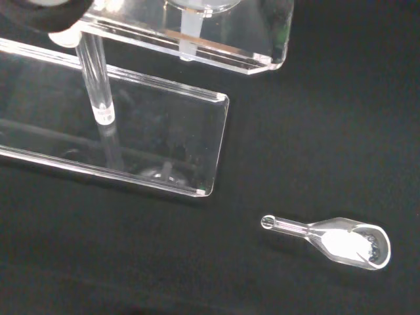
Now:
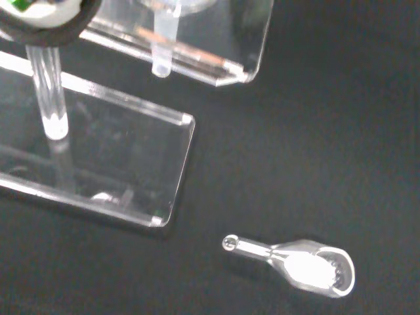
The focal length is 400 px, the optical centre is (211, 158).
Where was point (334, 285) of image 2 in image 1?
[370, 259]
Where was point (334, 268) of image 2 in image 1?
[370, 242]
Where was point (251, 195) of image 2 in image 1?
[286, 176]
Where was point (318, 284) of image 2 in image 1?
[355, 258]
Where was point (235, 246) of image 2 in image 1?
[273, 225]
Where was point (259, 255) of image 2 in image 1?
[296, 232]
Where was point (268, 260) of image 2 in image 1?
[305, 237]
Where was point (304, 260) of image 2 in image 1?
[339, 237]
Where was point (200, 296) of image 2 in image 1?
[241, 271]
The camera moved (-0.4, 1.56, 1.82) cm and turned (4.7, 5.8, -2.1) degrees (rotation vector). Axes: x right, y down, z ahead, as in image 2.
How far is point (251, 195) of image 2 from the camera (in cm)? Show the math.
In image 1: (286, 176)
Lens distortion: small
Without the rotation = (286, 176) rotated by (-4.7, -5.8, 2.1) degrees = (244, 211)
Shift in y = 211 - 195 = 16 px
Pixels from centre = 211 - 158 = 53 px
Depth = (focal length * move down - pixels from centre * move ahead) / shift = (400 * 1.56 - 53 * 1.82) / 16 = (624 - 96.46) / 16 = 527.54 / 16 = 33.0 cm
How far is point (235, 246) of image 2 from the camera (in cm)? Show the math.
In image 1: (273, 225)
Lens distortion: small
Without the rotation = (273, 225) rotated by (-4.7, -5.8, 2.1) degrees = (230, 260)
Shift in y = 260 - 246 = 14 px
Pixels from centre = 260 - 158 = 102 px
Depth = (focal length * move down - pixels from centre * move ahead) / shift = (400 * 1.56 - 102 * 1.82) / 14 = (624 - 185.64) / 14 = 438.36 / 14 = 31.3 cm
